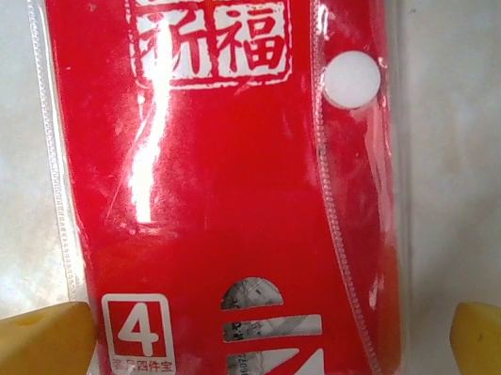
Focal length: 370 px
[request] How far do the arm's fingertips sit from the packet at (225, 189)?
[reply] About 36mm from the packet at (225, 189).
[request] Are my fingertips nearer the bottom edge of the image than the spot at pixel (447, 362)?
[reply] No.
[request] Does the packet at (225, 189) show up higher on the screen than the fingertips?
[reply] Yes.
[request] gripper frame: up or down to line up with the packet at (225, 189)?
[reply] Shift up.
